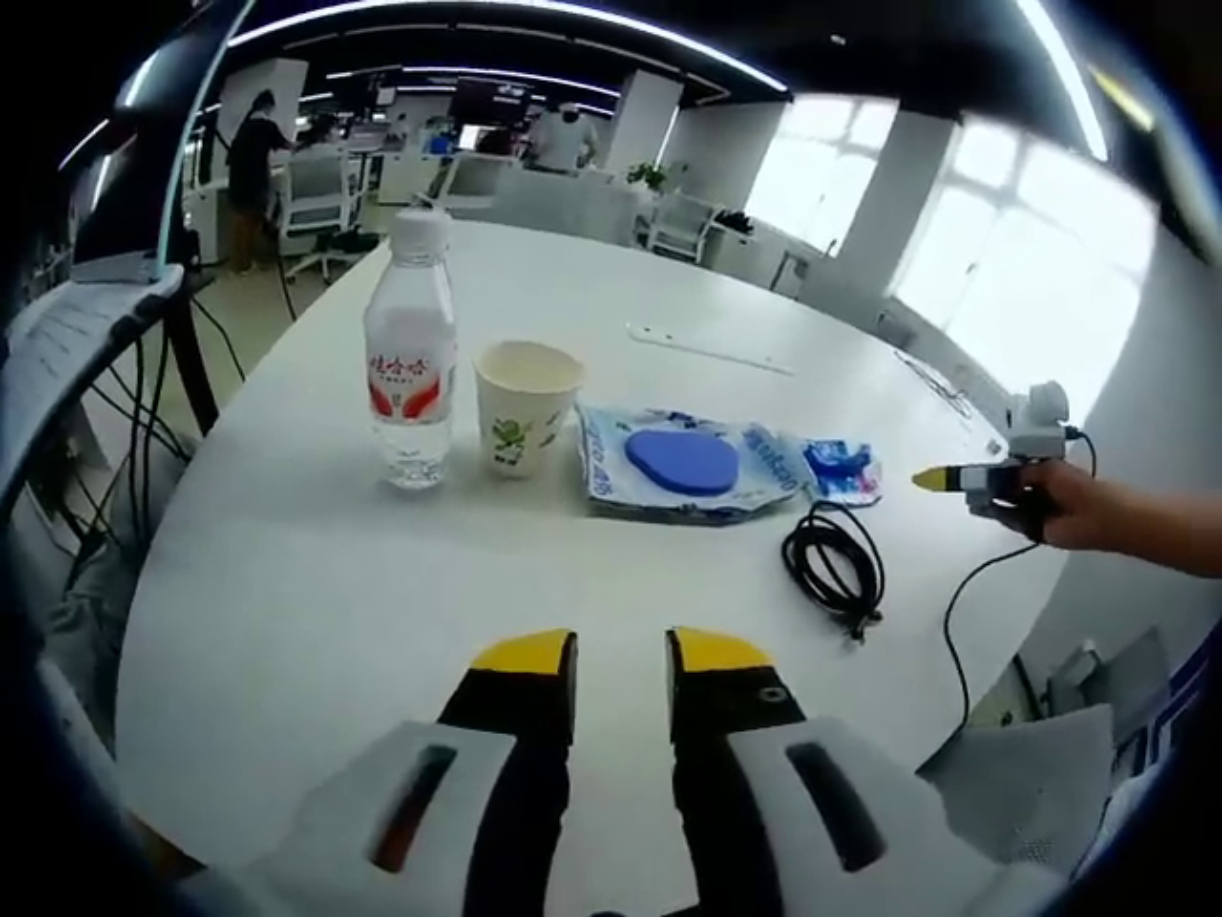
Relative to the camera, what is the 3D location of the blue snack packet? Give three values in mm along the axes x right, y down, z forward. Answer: [235, 14, 399]
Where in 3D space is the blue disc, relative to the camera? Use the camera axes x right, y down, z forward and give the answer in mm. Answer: [46, 8, 335]
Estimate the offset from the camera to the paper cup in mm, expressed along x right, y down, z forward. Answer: [-60, -31, 240]
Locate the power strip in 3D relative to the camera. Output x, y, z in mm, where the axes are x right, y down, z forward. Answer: [122, -156, 576]
